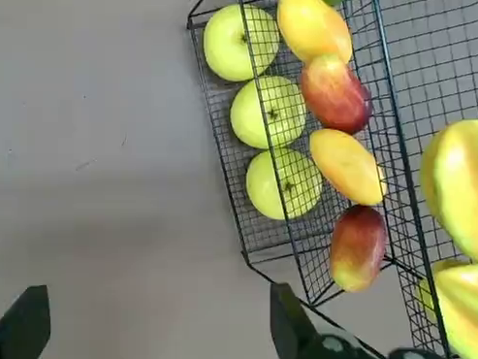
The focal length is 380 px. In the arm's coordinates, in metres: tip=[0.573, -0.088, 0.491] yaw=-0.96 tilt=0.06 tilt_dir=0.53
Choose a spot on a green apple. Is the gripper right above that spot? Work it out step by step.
Green apple: pixel (226, 50)
Going straight down, the gripper lands at: (178, 171)
Offset right in the image ≈ 0.072 m
Offset up in the image ≈ 0.180 m
Image right, in the arm's axes = (cos(yaw), sin(yaw)) = (cos(-0.96), sin(-0.96)) = (0.574, -0.819)
Image up, in the arm's axes = (-sin(yaw), cos(yaw)) = (0.819, 0.574)
Move = offset right × image right + offset up × image up = 0.072 × (0.574, -0.819) + 0.180 × (0.819, 0.574) = (0.189, 0.044) m
New position = tip + move = (0.573, -0.088) + (0.189, 0.044) = (0.762, -0.044) m
Length of the move = √(0.189² + 0.044²) = 0.194 m
Lined up (within 0.02 m)? 0.194 ≥ 0.02, so no
